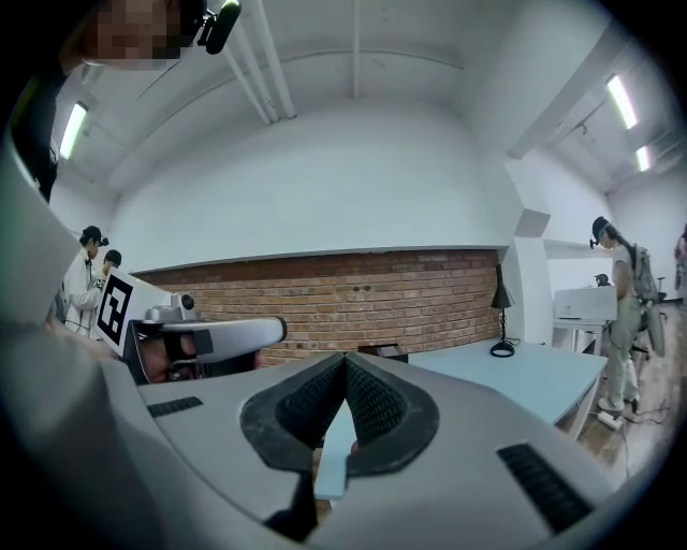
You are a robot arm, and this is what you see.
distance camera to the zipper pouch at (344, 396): Zipper pouch not visible.
pixel of the brick wall: (354, 291)
